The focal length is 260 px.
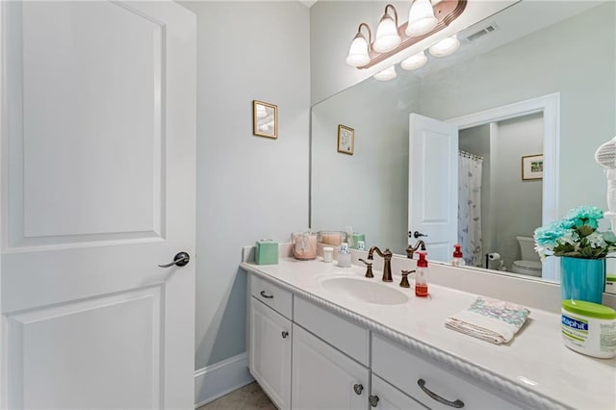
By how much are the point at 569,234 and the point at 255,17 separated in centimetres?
198

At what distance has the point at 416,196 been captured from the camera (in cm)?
135

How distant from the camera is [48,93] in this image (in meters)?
0.88

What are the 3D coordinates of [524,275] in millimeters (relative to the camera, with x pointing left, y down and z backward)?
(-802, 263, -954)

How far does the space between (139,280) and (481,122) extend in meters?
1.58

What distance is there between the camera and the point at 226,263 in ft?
5.20

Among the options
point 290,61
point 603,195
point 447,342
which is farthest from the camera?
point 290,61

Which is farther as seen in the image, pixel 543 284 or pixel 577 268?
pixel 543 284

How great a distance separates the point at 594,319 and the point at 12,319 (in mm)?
1655

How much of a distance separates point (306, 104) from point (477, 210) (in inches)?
54.5

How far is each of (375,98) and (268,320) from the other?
1436mm

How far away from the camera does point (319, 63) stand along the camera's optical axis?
1.91m

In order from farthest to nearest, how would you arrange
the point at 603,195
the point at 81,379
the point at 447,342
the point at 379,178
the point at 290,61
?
the point at 290,61, the point at 379,178, the point at 81,379, the point at 603,195, the point at 447,342

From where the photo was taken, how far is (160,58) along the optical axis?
112 cm

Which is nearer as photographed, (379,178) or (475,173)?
(475,173)

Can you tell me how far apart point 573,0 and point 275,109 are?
1.45 m

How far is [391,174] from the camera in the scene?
148 centimetres

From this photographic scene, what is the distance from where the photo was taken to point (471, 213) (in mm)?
1125

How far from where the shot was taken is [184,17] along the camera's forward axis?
3.86 feet

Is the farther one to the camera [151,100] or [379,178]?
[379,178]

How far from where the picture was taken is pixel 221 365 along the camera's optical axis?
5.12ft

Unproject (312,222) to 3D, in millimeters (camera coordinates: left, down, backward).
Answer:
(-33, 135, -1951)

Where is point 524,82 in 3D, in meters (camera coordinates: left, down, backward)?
(-0.82, -0.46, -0.97)
